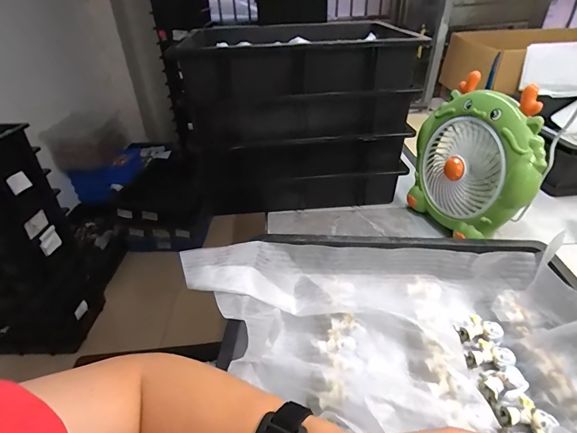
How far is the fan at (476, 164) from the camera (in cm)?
60.6
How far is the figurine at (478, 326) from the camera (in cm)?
46.5
